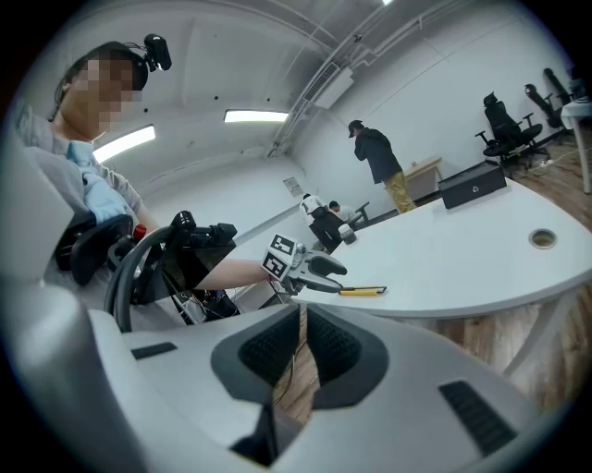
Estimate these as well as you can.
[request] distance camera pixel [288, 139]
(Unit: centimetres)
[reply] 315.0
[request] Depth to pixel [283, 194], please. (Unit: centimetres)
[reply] 316.2
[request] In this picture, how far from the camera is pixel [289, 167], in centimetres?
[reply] 347.2
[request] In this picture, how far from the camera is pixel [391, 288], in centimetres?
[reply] 29.4
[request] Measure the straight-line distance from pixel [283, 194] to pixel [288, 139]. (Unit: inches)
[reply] 58.1
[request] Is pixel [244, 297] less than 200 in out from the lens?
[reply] yes
